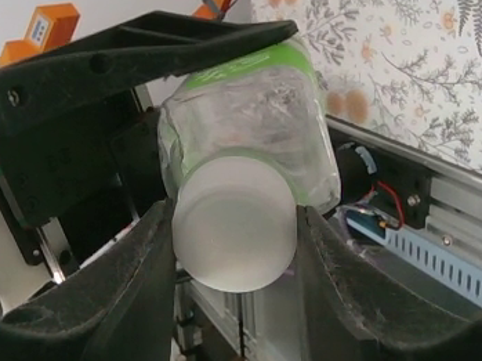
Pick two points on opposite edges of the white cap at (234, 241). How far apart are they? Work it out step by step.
Physical span ≈ 3.4 cm
Endpoints: (234, 156), (234, 292)
Span in the image = 292 - 156 = 136 px
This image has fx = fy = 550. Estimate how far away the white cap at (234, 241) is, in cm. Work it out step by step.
Depth = focal length * physical span / span in the image = 550 * 3.4 / 136 = 13.8 cm
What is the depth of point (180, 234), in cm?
13.4
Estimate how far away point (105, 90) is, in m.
0.207
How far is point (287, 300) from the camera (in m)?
0.886
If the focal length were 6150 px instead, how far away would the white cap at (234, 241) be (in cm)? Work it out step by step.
Depth = focal length * physical span / span in the image = 6150 * 3.4 / 136 = 153.8 cm
